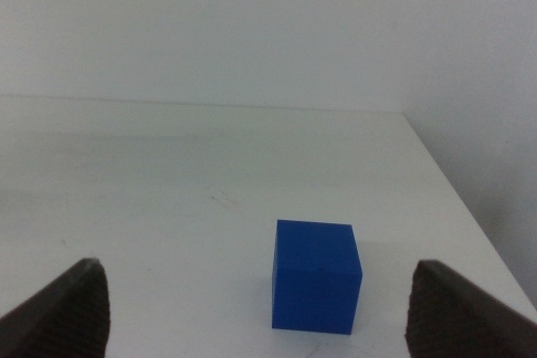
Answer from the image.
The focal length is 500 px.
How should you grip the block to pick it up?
Squeeze it gently by two opposite sides.
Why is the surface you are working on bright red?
It isn't red; it's whitish.
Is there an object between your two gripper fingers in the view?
Yes, there is a block in view between my two fingers.
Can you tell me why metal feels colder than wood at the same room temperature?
Metal conducts heat away from your skin faster than wood does.
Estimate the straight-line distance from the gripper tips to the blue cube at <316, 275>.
It measures 17.6 centimetres.
